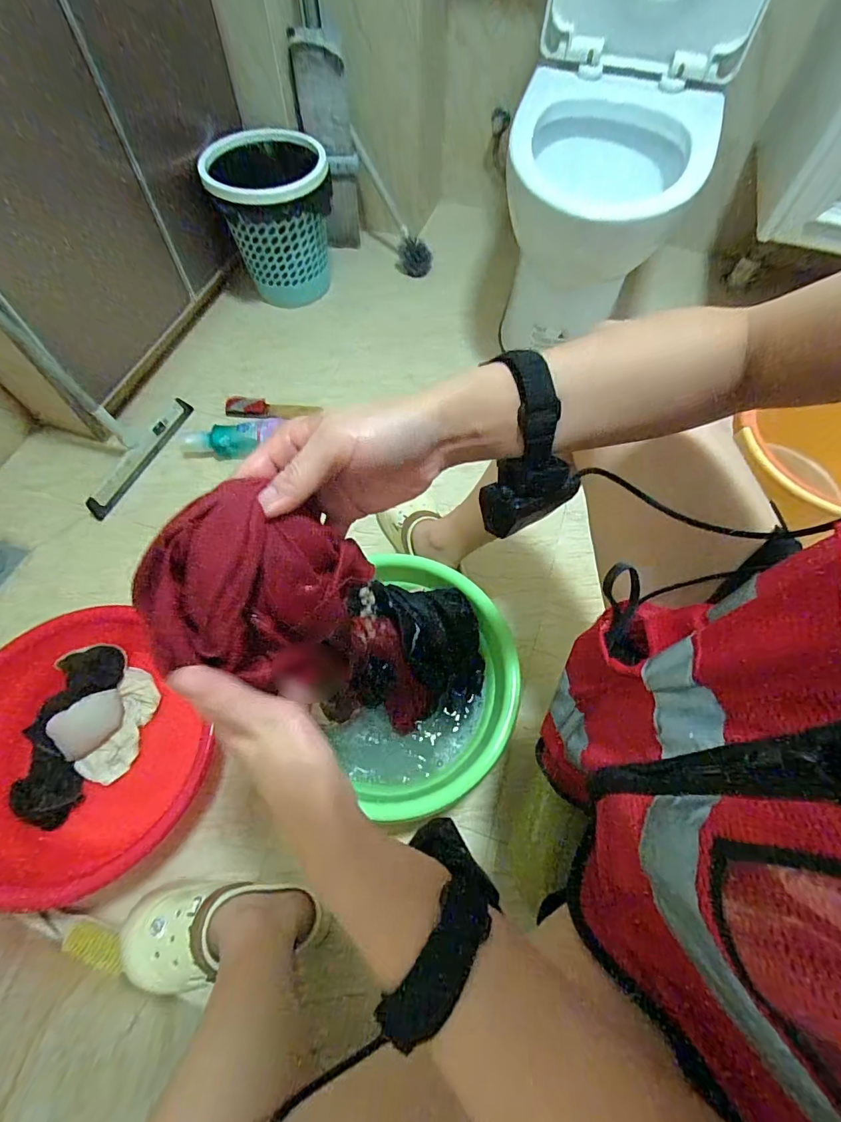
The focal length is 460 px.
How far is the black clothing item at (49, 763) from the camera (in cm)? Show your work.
Edge pixels: (113, 647), (24, 823)
Physical span ≈ 29.2 cm
Span in pixels = sqrt((113 - 24)^2 + (823 - 647)^2) = 197 px
Depth = focal length * physical span / span in pixels = 460 * 29.2 / 197 = 68.2 cm
